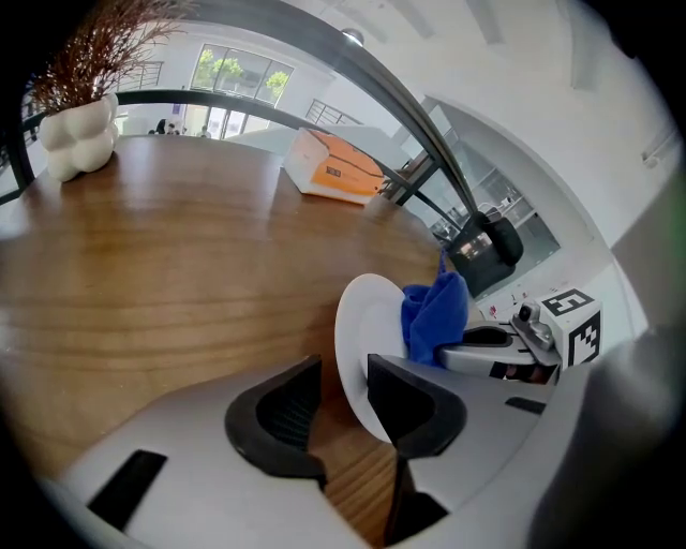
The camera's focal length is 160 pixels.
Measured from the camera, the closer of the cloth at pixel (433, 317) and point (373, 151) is the cloth at pixel (433, 317).
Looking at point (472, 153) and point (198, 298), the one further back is point (472, 153).
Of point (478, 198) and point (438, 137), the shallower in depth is point (438, 137).
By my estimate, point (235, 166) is 0.172 metres from the camera.
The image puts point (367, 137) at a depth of 1.642 metres.
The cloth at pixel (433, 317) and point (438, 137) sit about 0.671 metres from each other.
